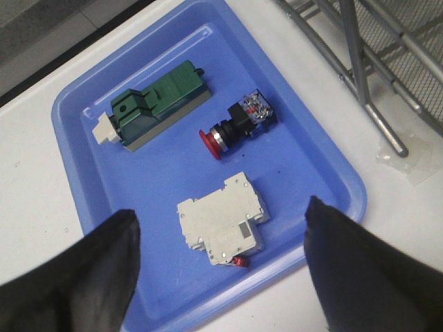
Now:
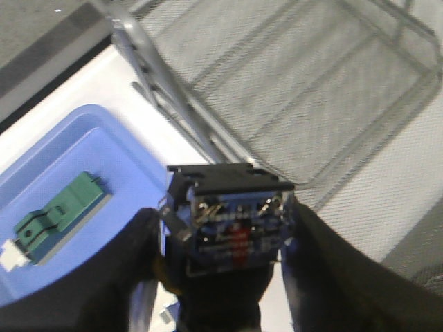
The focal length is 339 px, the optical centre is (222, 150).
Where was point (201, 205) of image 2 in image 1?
moved
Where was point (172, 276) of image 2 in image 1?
on the gripper
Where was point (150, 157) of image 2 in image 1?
[262, 52]
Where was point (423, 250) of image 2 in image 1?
out of view
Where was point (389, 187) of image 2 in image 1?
out of view
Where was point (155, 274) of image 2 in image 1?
on the gripper
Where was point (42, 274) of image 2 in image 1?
[129, 160]
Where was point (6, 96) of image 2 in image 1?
out of view
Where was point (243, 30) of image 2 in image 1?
out of view
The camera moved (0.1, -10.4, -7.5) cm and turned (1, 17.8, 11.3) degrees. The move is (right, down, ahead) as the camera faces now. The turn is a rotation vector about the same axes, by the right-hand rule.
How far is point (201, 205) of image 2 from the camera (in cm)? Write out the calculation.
Same point in image 1: it moved, so can't triangulate
Depth by eye ≈ 9.3 cm
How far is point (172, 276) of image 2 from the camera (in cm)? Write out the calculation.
Same point in image 1: it moves with the camera, so can't triangulate
Depth by eye ≈ 10.2 cm
